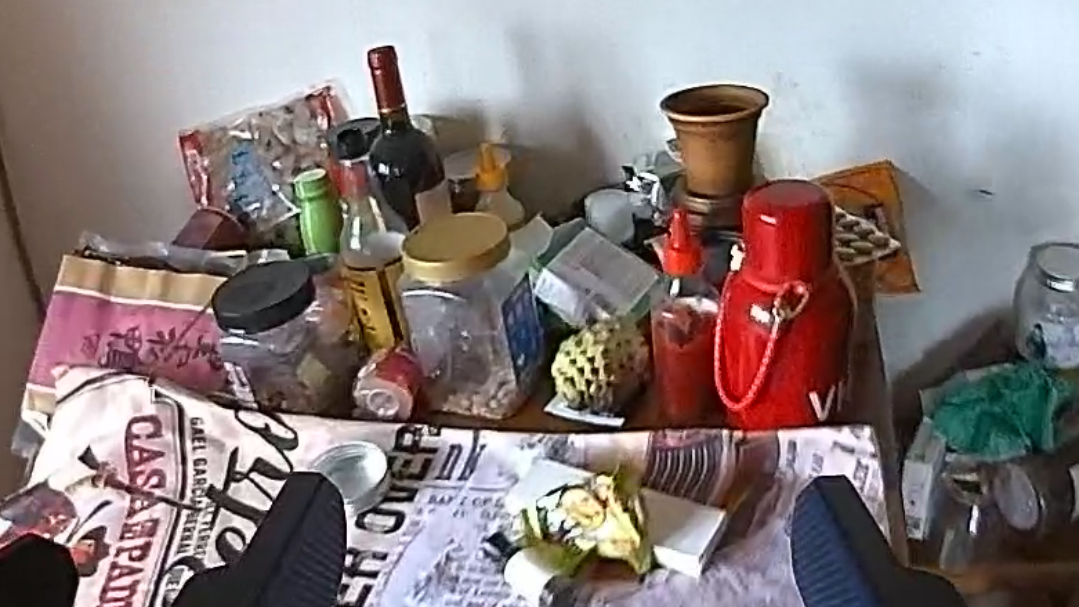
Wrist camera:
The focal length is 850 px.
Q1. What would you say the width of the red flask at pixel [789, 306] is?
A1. 9.4 cm, roughly.

